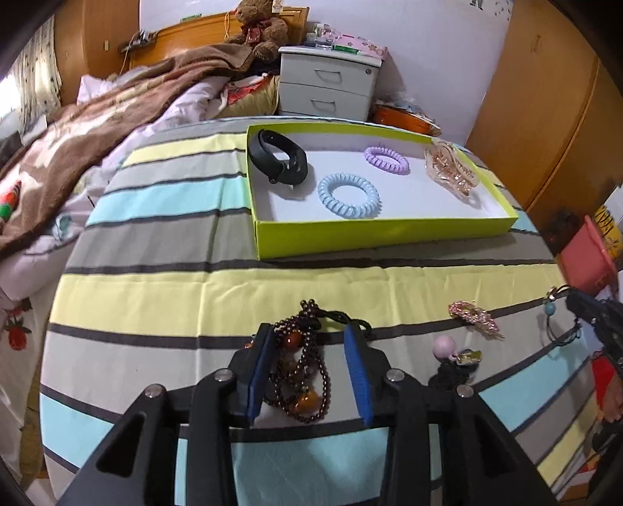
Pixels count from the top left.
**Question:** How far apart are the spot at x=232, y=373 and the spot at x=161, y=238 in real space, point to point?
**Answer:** 13.3 cm.

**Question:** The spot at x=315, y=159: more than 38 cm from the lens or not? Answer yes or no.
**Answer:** No.

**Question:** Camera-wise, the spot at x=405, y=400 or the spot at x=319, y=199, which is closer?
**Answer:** The spot at x=405, y=400.

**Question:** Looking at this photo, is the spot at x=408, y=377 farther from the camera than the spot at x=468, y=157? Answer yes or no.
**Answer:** No.

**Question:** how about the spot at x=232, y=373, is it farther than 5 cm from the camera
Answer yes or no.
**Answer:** Yes.

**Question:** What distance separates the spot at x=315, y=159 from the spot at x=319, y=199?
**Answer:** 6.8 cm.

